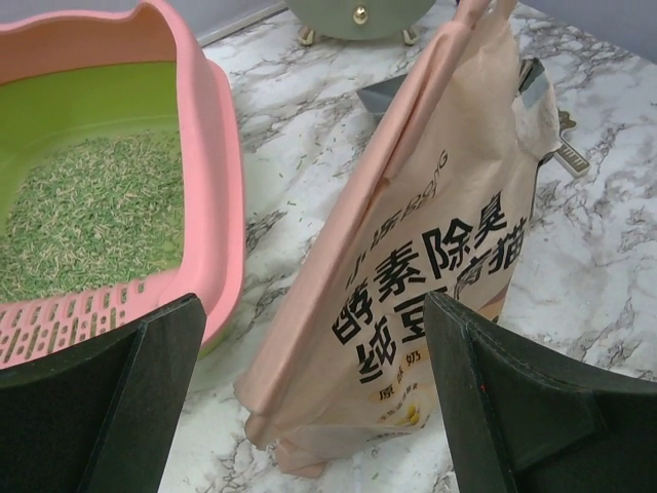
Q1. Swiping the printed litter pouch away from the gripper: left or right, from the camera's view?
(1) right (2) left
A1. 1

Q2. Which side of centre would the printed litter pouch appear on in a copy of this photo wrongly mirrored left-to-right once, right or left?
(1) left (2) right
A2. 1

Q3. To centre the litter box @ (87, 76), which direction would be counterproductive to pan, right or left?
(1) right (2) left
A3. 1

Q4. Which way should I slide the picture under the crop box to centre the litter box @ (87, 76), left or right?
(1) right (2) left
A4. 1

